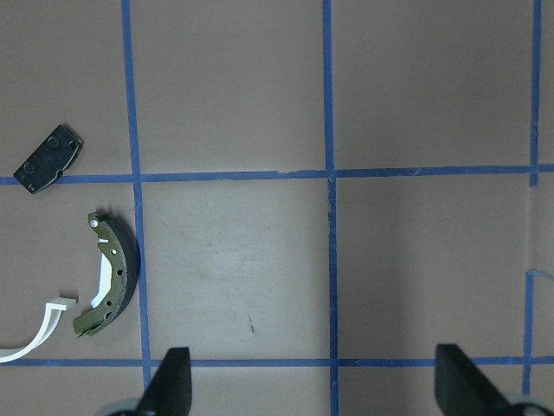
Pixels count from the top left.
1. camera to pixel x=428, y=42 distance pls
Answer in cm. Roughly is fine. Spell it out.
Forty-six centimetres.
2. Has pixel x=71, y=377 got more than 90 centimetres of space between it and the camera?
No.
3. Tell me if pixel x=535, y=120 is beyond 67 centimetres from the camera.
No.
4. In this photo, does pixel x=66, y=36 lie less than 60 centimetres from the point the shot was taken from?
Yes.
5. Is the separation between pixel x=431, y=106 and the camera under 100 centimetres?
Yes.
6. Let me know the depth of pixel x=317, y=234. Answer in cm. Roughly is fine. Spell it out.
Fifty centimetres.
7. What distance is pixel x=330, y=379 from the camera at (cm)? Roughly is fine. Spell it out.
Fifty-two centimetres.
